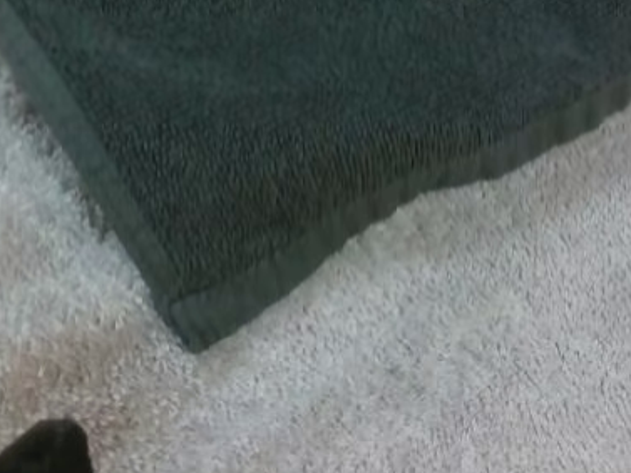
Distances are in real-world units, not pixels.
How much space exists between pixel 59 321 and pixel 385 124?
99mm

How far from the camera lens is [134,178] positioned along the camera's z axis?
0.253 m

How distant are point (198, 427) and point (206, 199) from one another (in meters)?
0.057

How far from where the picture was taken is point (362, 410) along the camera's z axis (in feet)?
0.885

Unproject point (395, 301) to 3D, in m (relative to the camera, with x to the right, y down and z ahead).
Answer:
(0.022, 0.018, 0.277)

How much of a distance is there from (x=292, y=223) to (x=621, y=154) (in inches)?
4.35

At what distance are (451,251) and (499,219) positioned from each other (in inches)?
0.73

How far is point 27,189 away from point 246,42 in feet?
0.225

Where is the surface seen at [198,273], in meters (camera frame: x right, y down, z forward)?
(-0.029, 0.009, 0.255)

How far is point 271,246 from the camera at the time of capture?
262mm

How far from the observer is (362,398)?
270 mm

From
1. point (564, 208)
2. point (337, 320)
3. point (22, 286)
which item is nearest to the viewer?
point (22, 286)

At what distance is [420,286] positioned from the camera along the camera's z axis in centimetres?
28.0

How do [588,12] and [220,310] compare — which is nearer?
[220,310]

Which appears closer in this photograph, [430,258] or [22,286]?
[22,286]

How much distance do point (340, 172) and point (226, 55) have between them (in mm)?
43

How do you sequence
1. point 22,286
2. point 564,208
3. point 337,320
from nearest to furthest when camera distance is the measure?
point 22,286 → point 337,320 → point 564,208

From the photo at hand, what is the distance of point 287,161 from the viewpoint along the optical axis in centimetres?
26.2

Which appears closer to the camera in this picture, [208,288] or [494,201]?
[208,288]

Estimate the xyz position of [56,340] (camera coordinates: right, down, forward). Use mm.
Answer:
(-61, 25, 244)

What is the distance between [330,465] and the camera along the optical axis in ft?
0.870

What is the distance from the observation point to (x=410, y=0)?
0.287 metres

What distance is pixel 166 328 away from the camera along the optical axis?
25.4 centimetres
